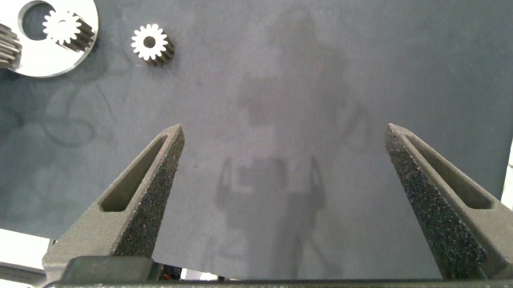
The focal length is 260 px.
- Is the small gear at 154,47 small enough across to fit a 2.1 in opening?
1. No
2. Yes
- 2.
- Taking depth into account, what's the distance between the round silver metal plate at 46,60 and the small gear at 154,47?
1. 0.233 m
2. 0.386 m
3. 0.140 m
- 3.
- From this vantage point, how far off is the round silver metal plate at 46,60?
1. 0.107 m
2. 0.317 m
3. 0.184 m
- 2.
